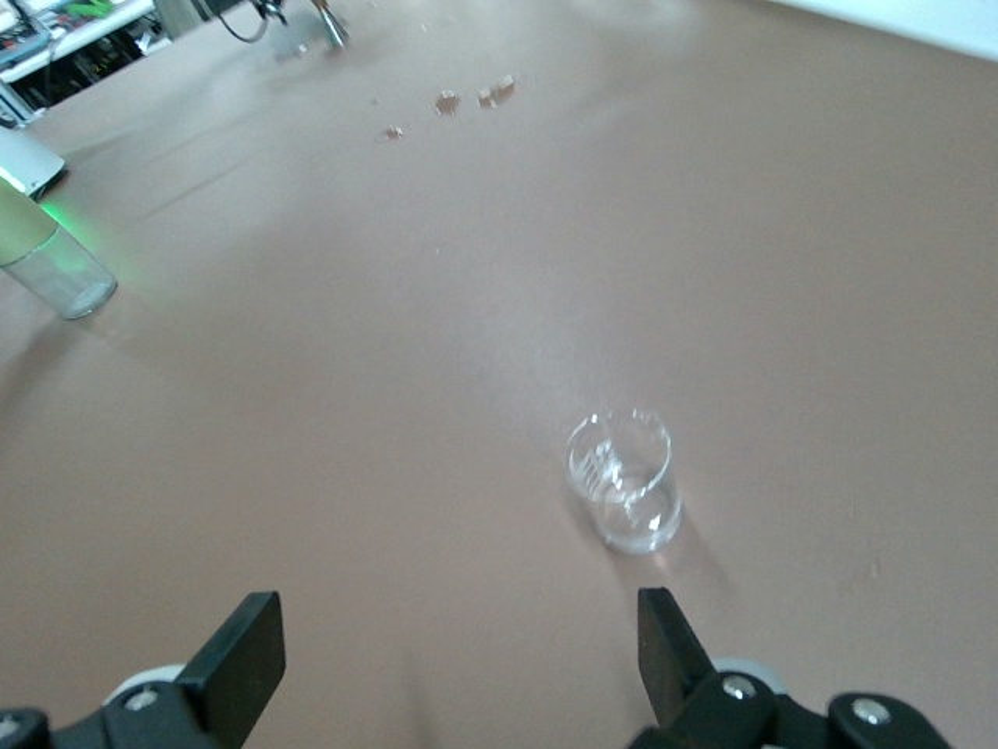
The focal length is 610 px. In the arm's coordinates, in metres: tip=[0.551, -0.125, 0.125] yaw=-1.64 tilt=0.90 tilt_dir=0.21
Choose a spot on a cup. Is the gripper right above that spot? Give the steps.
Cup: pixel (618, 459)
Spot straight below the gripper: (578, 710)
Offset right in the image ≈ 0.036 m
Offset up in the image ≈ 0.118 m
Image right, in the arm's axes = (cos(yaw), sin(yaw)) = (cos(-1.64), sin(-1.64)) = (-0.069, -0.998)
Image up, in the arm's axes = (-sin(yaw), cos(yaw)) = (0.998, -0.069)
Move = offset right · image right + offset up · image up = 0.036 · (-0.069, -0.998) + 0.118 · (0.998, -0.069) = (0.115, -0.044) m
New position = tip + move = (0.551, -0.125) + (0.115, -0.044) = (0.666, -0.169) m
Length of the move = √(0.115² + (-0.044)²) = 0.123 m
Lined up (within 0.02 m)? 0.123 ≥ 0.02, so no
